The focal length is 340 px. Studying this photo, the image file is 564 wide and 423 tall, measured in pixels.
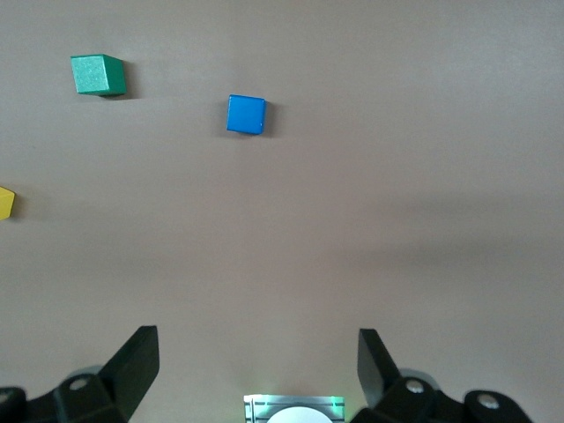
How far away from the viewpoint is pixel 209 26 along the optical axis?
500 mm

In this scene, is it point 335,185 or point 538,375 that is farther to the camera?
point 538,375

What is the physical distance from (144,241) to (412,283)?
477 millimetres

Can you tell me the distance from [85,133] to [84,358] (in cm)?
43.9

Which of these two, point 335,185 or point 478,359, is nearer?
point 335,185

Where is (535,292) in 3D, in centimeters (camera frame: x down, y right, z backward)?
(13.9, 43.9, -59.1)

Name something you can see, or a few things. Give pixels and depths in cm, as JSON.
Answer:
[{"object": "blue cube", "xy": [245, 114], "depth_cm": 48.6}]

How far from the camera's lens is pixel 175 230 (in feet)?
1.929

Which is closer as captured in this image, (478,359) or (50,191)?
(50,191)

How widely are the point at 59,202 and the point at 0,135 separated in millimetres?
138

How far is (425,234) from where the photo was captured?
0.571 metres

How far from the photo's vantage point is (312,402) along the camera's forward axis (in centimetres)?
66.8

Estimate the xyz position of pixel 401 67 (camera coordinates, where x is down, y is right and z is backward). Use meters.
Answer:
(-0.216, 0.174, -0.504)

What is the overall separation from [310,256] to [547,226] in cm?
39.5

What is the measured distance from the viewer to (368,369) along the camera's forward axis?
129mm

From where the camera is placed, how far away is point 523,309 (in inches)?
23.65

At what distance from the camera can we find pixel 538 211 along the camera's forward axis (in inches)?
21.76

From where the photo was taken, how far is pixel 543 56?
492 mm
